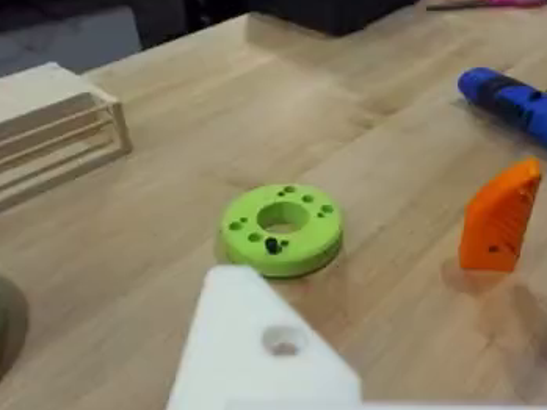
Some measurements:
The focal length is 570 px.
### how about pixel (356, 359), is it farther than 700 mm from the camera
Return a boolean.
false

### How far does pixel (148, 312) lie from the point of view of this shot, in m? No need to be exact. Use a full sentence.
Pixel (148, 312) lies at roughly 0.39 m from the camera.

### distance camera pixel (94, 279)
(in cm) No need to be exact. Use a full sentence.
From the viewpoint of this photo, pixel (94, 279) is 41 cm away.

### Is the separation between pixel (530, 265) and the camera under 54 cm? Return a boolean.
true

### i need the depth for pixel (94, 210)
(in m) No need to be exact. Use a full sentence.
In camera coordinates, pixel (94, 210) has a depth of 0.47 m.

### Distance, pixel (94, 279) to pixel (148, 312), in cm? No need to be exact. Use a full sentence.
Measured in 3D, the distance from pixel (94, 279) to pixel (148, 312) is 5 cm.

